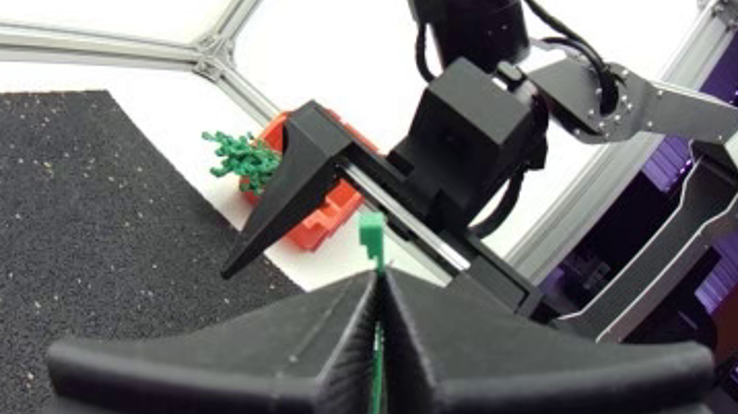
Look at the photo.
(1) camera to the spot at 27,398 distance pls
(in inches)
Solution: 8.0 in
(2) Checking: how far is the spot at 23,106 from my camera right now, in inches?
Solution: 15.0 in
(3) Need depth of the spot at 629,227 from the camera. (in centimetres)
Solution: 187.5 cm
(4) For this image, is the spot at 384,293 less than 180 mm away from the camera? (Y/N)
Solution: Y
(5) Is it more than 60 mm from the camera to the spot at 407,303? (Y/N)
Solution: Y
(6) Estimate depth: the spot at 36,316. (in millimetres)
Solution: 250 mm
